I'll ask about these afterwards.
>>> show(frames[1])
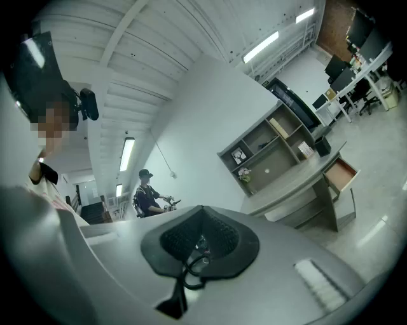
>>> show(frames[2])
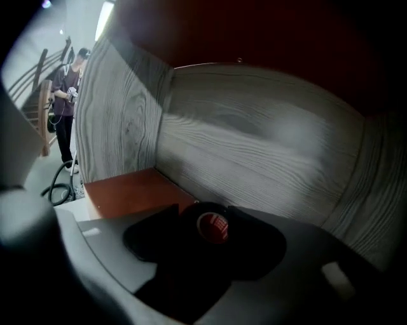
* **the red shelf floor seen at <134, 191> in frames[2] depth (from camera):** 0.12 m
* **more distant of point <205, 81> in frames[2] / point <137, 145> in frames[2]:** Point <137, 145> in frames[2]
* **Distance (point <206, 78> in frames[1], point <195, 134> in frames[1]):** 0.88 m
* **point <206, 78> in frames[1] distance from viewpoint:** 1.22 m
